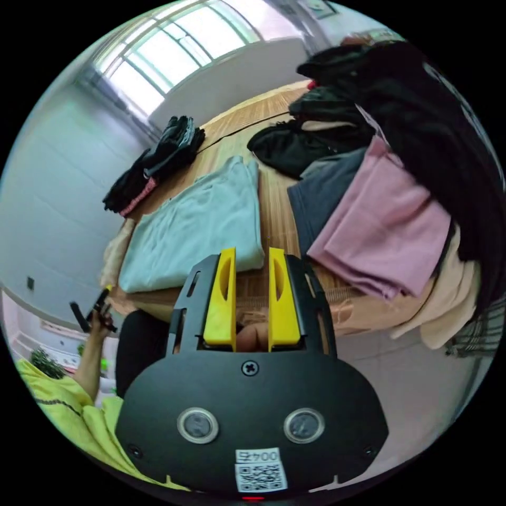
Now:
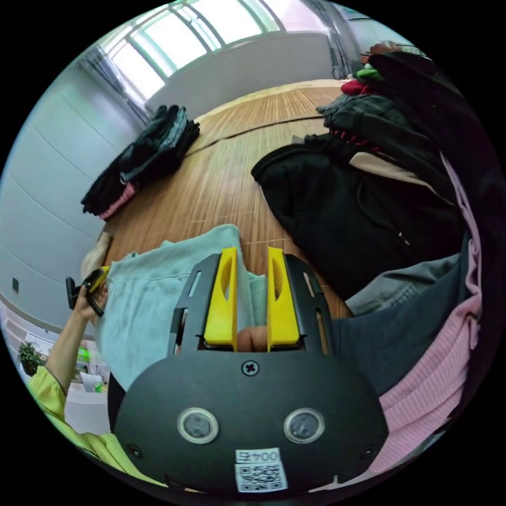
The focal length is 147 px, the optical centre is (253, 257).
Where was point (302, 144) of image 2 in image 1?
[274, 126]
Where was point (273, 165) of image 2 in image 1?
[258, 139]
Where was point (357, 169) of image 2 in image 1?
[307, 131]
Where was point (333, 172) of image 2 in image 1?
[292, 135]
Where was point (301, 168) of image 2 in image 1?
[273, 136]
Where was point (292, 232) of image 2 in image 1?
[271, 164]
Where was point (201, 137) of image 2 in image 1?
[207, 139]
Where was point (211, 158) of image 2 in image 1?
[219, 149]
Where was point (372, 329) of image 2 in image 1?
[315, 179]
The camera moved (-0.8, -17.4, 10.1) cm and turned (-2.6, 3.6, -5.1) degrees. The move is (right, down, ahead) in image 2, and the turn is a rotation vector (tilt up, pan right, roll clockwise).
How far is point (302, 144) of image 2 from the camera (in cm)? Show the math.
In image 1: (274, 126)
Lens distortion: too large to triangulate
Depth ≈ 17.9 cm
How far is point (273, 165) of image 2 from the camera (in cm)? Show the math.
In image 1: (258, 139)
Lens distortion: too large to triangulate
Depth ≈ 18.5 cm
